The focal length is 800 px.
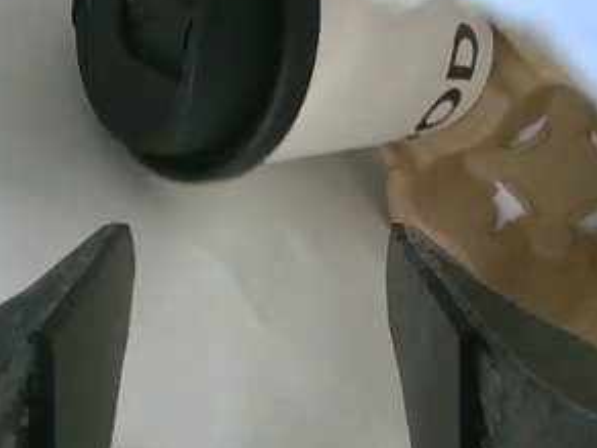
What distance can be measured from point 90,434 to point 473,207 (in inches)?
9.24

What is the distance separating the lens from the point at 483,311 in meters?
0.10

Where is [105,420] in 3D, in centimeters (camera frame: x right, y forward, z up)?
(-3.0, 12.8, -3.0)

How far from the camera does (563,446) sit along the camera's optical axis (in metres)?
0.07

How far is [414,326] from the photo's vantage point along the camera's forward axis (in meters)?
0.13

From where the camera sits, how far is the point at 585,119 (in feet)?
1.01

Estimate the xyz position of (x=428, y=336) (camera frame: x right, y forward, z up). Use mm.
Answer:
(19, 119, -16)

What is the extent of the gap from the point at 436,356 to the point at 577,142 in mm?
225

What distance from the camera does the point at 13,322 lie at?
0.325ft

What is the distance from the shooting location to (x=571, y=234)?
0.33m

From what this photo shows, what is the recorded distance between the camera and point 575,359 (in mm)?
88

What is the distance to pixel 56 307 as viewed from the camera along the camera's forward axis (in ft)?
0.34

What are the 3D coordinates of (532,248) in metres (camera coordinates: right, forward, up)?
(0.094, 0.328, -0.009)

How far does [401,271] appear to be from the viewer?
0.14 metres
